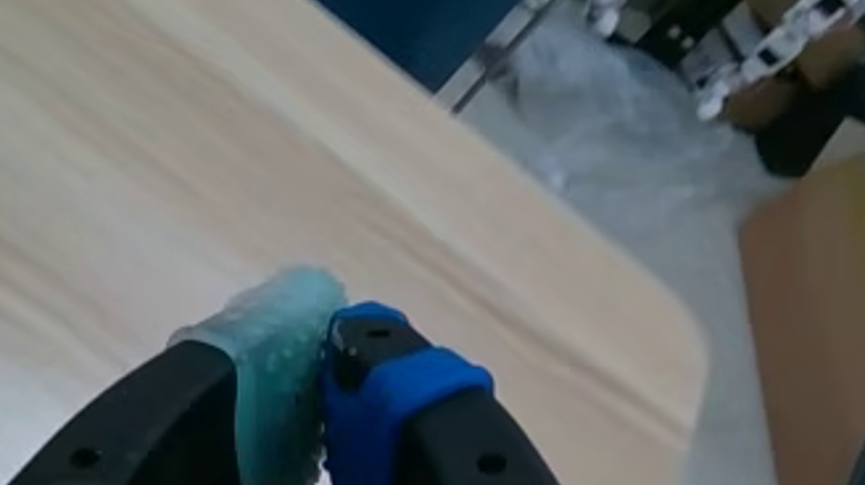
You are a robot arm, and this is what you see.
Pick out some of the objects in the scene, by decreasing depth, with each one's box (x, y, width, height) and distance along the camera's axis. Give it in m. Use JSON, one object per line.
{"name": "cardboard box", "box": [723, 76, 79, 56], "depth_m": 1.858}
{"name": "clear plastic bag", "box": [485, 16, 296, 221], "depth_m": 1.678}

